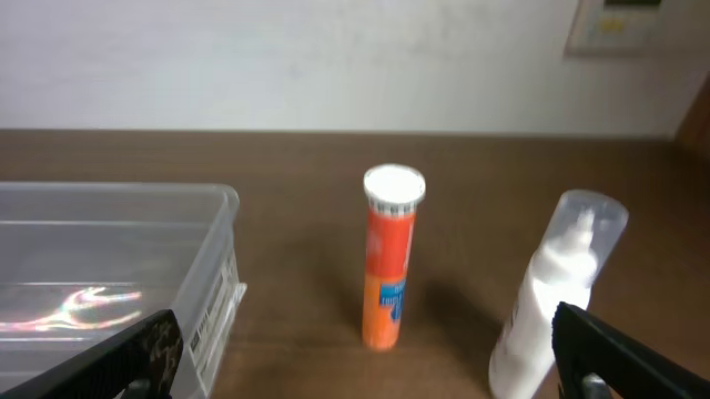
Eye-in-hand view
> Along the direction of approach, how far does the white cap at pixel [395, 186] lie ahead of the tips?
Roughly 10.8 cm ahead of the tips.
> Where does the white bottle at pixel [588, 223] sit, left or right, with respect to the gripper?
I'm going with right.
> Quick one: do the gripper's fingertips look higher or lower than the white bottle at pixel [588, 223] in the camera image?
The gripper's fingertips are lower in the camera image.
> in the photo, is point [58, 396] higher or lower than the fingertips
In the photo, point [58, 396] appears lower than the fingertips.
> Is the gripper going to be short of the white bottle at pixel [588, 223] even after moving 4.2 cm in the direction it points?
Yes.
